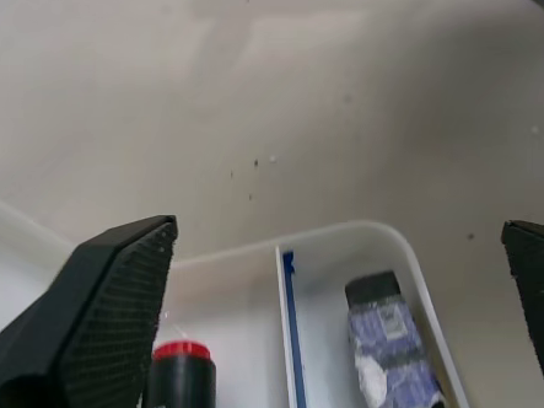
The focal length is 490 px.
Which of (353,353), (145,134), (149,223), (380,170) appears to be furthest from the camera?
(145,134)

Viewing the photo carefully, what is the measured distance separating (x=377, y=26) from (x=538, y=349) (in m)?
0.210

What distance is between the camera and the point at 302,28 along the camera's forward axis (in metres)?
0.274

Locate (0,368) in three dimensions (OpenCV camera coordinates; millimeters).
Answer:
(-33, 20, 60)

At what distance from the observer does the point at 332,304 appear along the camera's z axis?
14.4 centimetres

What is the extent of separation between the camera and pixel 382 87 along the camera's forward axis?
0.715 ft

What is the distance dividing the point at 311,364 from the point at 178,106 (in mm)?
163

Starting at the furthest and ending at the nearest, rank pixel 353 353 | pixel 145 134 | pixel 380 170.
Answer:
pixel 145 134
pixel 380 170
pixel 353 353

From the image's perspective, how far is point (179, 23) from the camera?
1.053 feet

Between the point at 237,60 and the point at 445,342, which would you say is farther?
the point at 237,60

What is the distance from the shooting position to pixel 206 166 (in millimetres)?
212

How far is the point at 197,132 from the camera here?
232 mm

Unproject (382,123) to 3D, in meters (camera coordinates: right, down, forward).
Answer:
(0.047, -0.034, 0.201)

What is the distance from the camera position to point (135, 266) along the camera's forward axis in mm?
81

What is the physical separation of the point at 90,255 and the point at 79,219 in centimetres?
13.8

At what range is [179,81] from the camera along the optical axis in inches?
10.58

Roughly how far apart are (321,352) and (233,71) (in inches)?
6.80

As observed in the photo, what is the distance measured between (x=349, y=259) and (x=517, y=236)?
0.065 m

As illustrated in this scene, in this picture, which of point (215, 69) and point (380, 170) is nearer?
point (380, 170)

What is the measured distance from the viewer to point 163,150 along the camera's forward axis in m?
0.229

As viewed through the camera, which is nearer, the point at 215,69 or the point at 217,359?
the point at 217,359

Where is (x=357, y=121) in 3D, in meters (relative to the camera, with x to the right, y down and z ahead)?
(0.037, -0.036, 0.206)

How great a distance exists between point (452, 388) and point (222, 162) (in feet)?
0.435
